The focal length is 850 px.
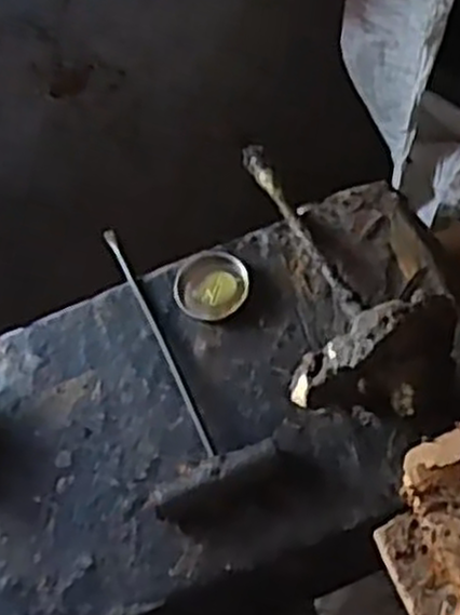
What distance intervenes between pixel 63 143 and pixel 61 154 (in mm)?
17

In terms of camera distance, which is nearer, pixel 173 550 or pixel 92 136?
pixel 173 550

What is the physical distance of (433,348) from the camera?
1.827 feet

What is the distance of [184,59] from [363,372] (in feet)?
1.682

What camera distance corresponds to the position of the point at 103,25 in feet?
2.838

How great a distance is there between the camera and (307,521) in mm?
584

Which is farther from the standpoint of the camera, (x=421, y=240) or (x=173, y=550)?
(x=421, y=240)

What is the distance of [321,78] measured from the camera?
982 mm

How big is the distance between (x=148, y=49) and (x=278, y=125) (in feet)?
0.621

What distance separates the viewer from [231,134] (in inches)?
39.90

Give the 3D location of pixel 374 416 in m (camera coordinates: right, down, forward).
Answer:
(0.104, 0.078, 0.602)

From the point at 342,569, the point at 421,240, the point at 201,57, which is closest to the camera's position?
the point at 342,569

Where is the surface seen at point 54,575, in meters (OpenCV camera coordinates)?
(-0.115, 0.178, 0.590)

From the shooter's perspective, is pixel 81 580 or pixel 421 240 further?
pixel 421 240

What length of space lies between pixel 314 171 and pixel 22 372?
1.715ft

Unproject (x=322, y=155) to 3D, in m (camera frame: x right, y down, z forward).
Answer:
(0.116, -0.191, 1.044)

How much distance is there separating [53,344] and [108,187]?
403mm

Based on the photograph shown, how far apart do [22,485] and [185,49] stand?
510mm

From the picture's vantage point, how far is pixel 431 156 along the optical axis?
794mm

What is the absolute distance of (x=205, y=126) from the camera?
3.288ft

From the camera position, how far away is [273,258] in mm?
656

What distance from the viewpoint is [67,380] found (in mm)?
652

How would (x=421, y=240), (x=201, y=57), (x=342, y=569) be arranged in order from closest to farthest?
(x=342, y=569), (x=421, y=240), (x=201, y=57)
